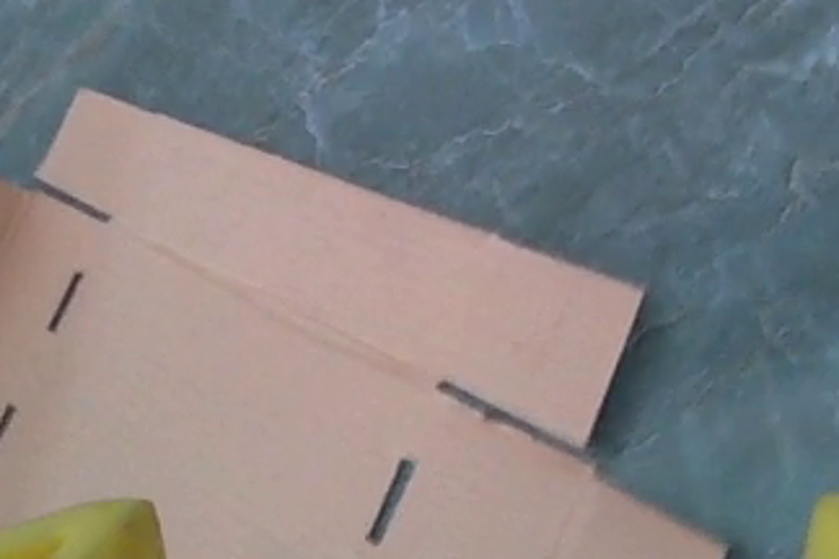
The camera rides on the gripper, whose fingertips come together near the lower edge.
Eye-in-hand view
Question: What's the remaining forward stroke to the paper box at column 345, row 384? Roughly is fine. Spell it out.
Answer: Thirteen centimetres

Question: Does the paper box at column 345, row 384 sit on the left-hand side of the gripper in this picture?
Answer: Yes

